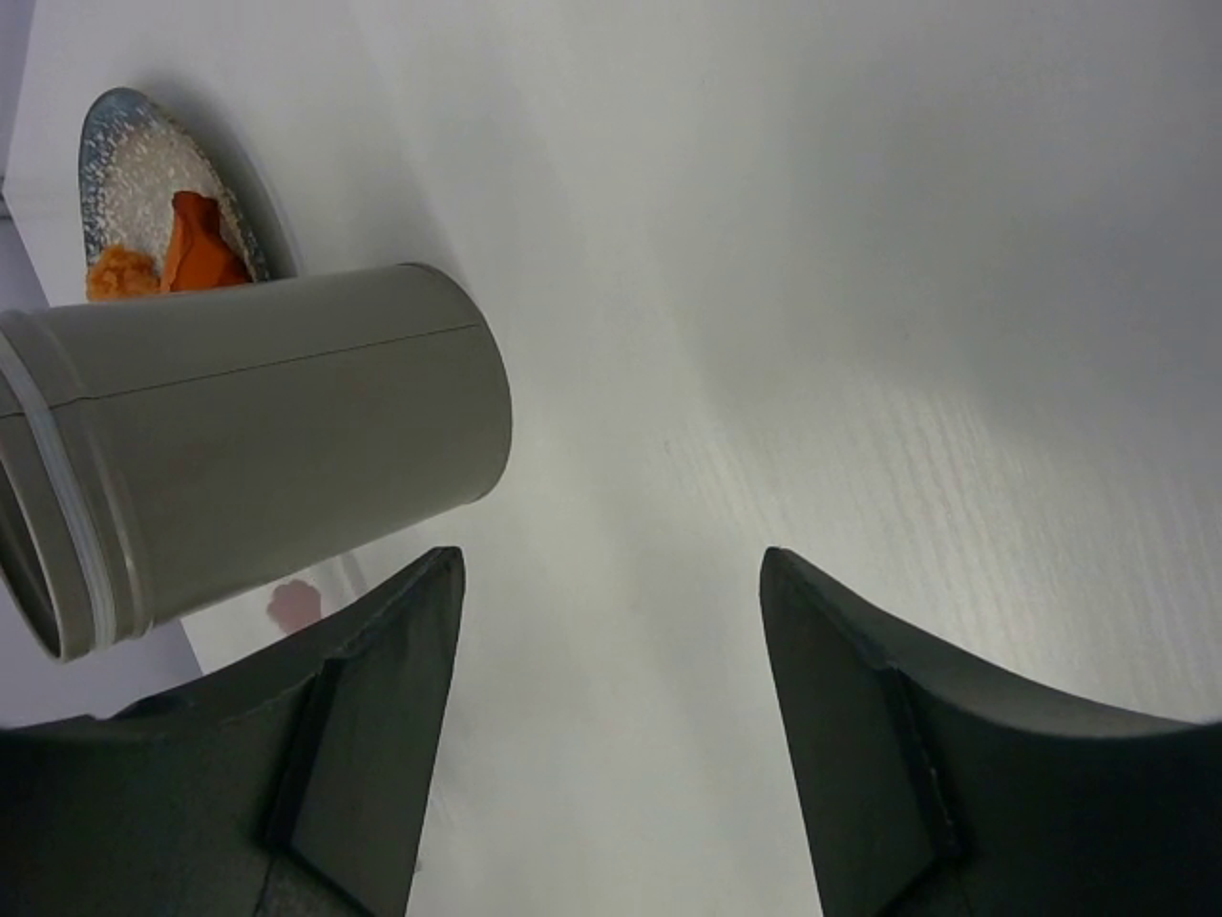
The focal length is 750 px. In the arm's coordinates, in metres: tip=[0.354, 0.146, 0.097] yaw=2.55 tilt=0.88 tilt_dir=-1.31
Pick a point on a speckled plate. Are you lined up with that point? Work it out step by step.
Speckled plate: at (138, 157)
Where the gripper would land if lowered straight down: (819, 458)
Gap right in the image ≈ -0.435 m
Gap up in the image ≈ 0.098 m
Image right, in the arm's axes = (cos(yaw), sin(yaw)) = (cos(2.55), sin(2.55)) = (-0.830, 0.558)
Image up, in the arm's axes = (-sin(yaw), cos(yaw)) = (-0.558, -0.830)
Move = gap right × image right + gap up × image up = -0.435 × (-0.830, 0.558) + 0.098 × (-0.558, -0.830) = (0.306, -0.324) m
Target = tip + move = (0.354, 0.146) + (0.306, -0.324) = (0.660, -0.178) m
Distance to move = √(0.306² + (-0.324)²) = 0.446 m
Lined up (within 0.02 m)? 0.446 ≥ 0.02, so no
